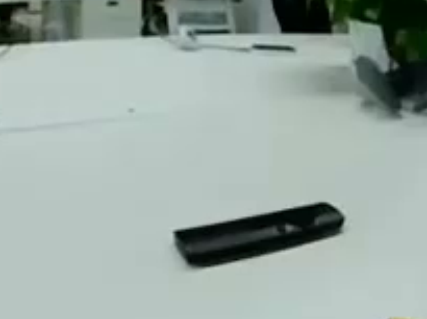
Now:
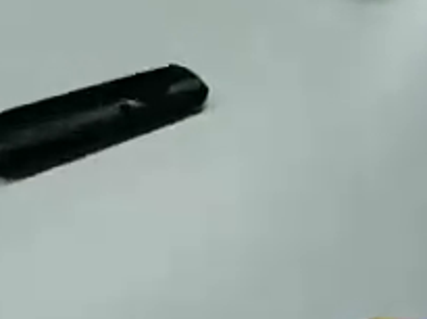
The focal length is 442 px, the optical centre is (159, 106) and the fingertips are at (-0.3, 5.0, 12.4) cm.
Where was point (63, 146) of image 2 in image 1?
[239, 251]
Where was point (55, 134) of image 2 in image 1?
[233, 243]
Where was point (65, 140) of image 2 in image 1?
[240, 247]
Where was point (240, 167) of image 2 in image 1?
[365, 272]
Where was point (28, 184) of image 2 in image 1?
[211, 273]
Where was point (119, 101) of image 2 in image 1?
[280, 224]
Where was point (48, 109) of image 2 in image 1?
[229, 227]
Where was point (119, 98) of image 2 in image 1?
[280, 223]
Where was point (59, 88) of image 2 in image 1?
[237, 215]
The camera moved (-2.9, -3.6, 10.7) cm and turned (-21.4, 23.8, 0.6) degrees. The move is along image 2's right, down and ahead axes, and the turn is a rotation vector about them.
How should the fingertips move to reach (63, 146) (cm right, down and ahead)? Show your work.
Same point in image 1: (239, 251)
Lens distortion: too large to triangulate
Estimated depth ≈ 22.7 cm
Right of the camera = (x - centre x) × depth / focal length = (63 - 159) × 22.7 / 442 = -4.9 cm
Down from the camera = (y - centre y) × depth / focal length = (146 - 106) × 22.7 / 442 = 2.1 cm
Offset = (right, down, depth) - fingertips = (-4.9, 2.1, 22.7) - (-0.3, 5.0, 12.4) = (-4.6, -2.9, 10.3) cm
Is that point where the fingertips would close? no
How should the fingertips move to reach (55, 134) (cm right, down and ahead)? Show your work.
Same point in image 1: (233, 243)
Lens distortion: too large to triangulate
Estimated depth ≈ 22.7 cm
Right of the camera ≈ -5.5 cm
Down from the camera ≈ 1.4 cm
Offset = (right, down, depth) - fingertips = (-5.5, 1.4, 22.7) - (-0.3, 5.0, 12.4) = (-5.2, -3.6, 10.3) cm
Is that point where the fingertips would close? no
